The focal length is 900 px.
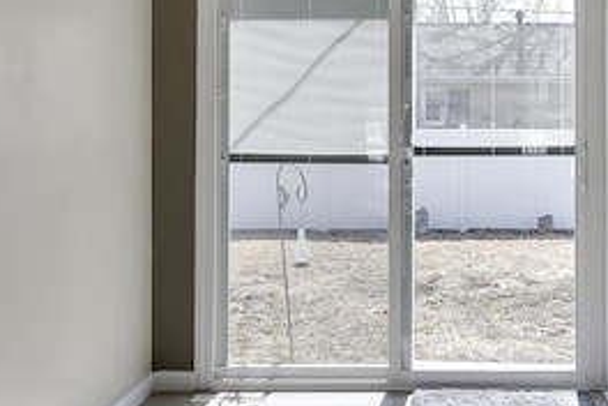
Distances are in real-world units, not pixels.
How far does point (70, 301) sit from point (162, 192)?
108 cm

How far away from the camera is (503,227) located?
432 cm

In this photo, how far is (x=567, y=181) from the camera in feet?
14.0

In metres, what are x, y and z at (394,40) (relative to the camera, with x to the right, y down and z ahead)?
(0.44, -0.79, 4.32)

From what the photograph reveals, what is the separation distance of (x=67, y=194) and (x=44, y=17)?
0.65 meters

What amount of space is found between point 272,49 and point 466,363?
5.94 feet

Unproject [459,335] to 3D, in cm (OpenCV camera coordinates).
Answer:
(77, 65, 440)

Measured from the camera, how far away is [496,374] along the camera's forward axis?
14.3 feet

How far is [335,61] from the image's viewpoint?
442cm

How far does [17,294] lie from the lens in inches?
121

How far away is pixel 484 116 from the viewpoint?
14.1ft

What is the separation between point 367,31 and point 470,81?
57 cm

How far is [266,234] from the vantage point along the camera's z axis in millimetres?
4515

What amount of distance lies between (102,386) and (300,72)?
169 centimetres

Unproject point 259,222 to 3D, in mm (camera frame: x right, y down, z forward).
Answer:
(-209, 93, 4521)

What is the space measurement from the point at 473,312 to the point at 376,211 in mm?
689

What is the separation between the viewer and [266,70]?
4.48 metres

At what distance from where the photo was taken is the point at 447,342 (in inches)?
174
